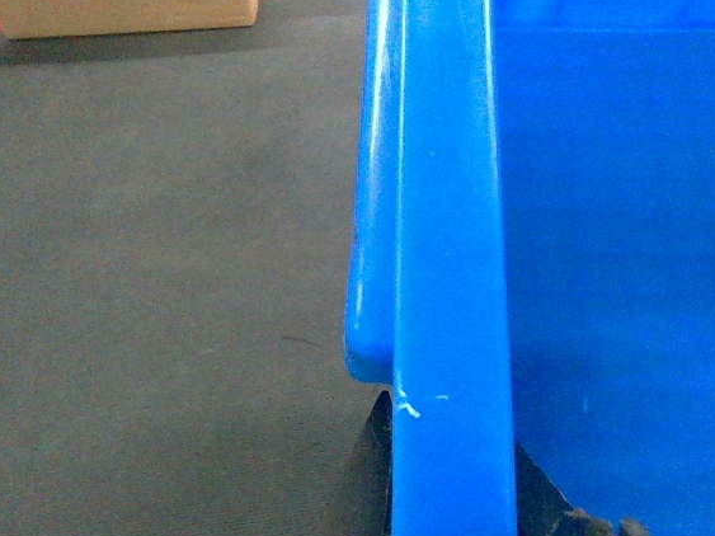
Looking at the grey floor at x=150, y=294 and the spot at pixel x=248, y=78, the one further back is the spot at pixel x=248, y=78.
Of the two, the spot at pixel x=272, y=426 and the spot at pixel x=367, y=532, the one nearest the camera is the spot at pixel x=367, y=532.
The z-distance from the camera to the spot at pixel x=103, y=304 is 48.0 cm.
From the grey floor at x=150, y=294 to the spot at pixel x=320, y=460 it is 24.0 cm.
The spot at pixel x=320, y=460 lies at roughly 35.3 cm from the camera.
